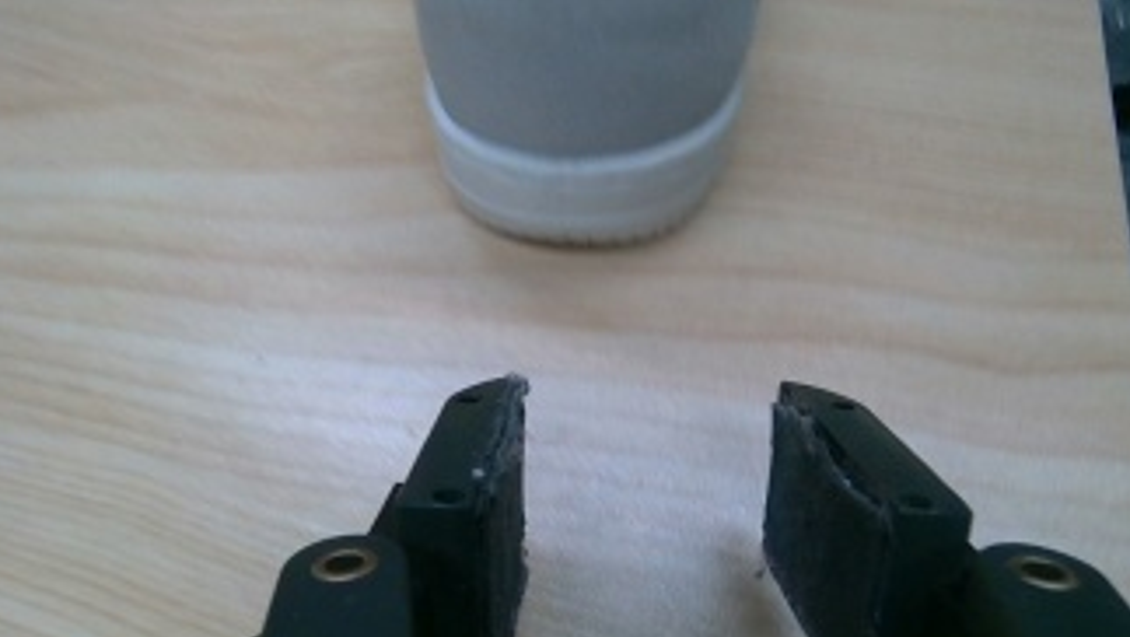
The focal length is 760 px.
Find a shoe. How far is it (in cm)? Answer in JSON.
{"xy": [585, 85], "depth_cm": 11.8}
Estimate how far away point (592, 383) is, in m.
0.135
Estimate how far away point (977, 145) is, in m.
0.163
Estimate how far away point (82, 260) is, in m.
0.151
